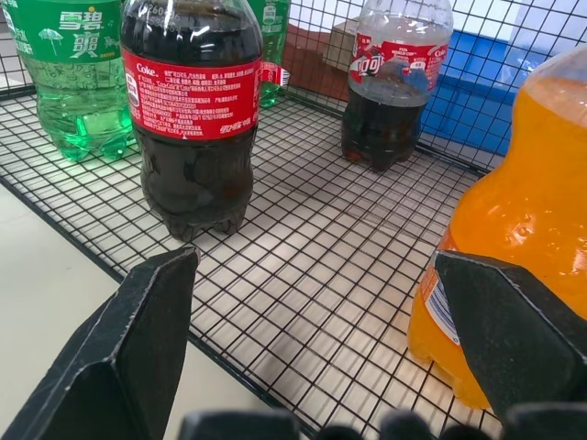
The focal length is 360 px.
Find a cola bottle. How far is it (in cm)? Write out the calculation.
Position in the image: (400, 48)
Edges: (350, 72), (432, 89)
Span in the image = √((432 - 350)² + (89 - 72)²) = 84 px
Physical span ≈ 5.9 cm
Depth = focal length × physical span / span in the image = 360 × 5.9 / 84 = 25.3 cm
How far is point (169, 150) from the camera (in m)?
0.17
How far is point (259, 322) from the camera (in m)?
0.17
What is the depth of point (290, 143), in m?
0.31
